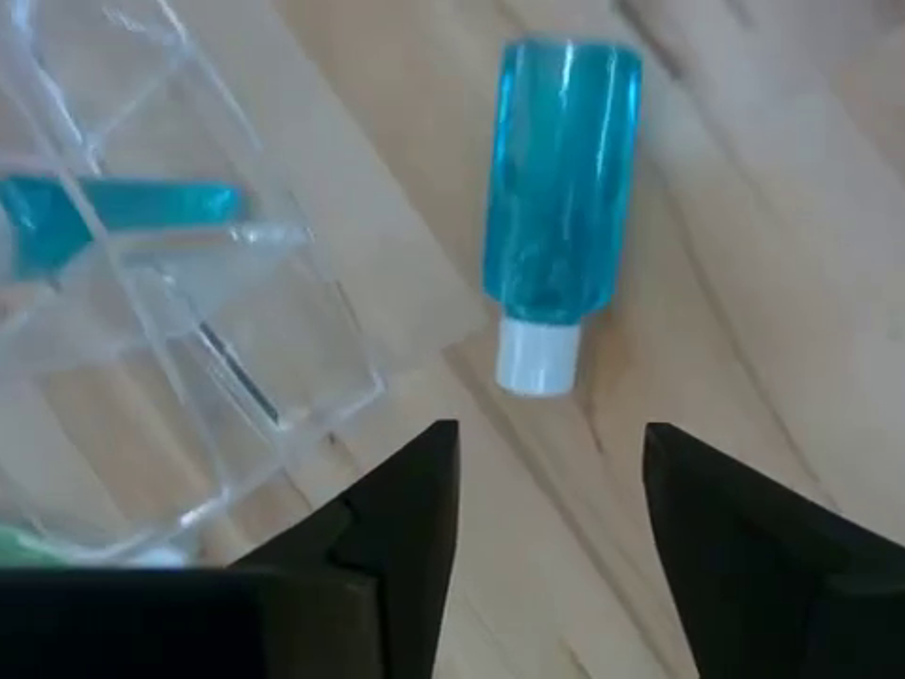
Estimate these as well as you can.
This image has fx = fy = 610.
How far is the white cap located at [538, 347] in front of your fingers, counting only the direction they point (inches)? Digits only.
2.2
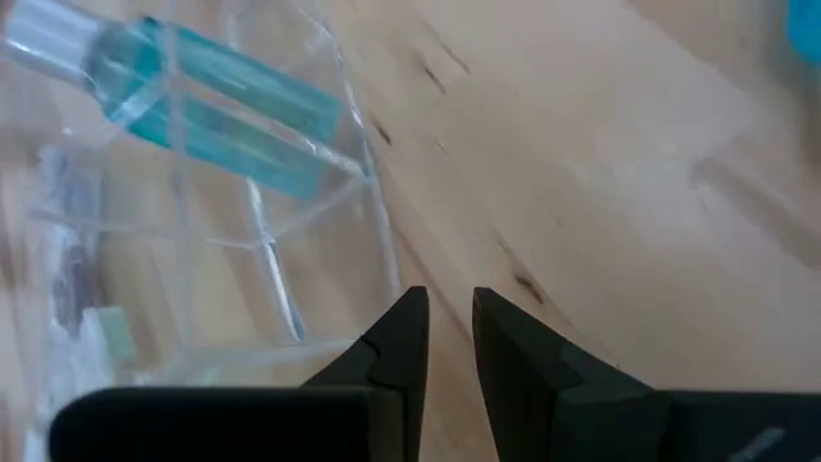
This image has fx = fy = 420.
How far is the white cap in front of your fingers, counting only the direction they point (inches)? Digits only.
1.4
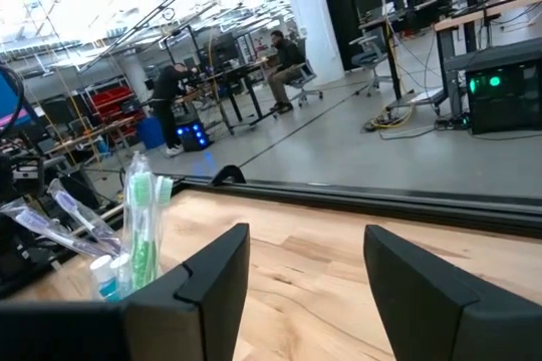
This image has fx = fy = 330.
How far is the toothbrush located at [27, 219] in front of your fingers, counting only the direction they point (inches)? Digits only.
9.2
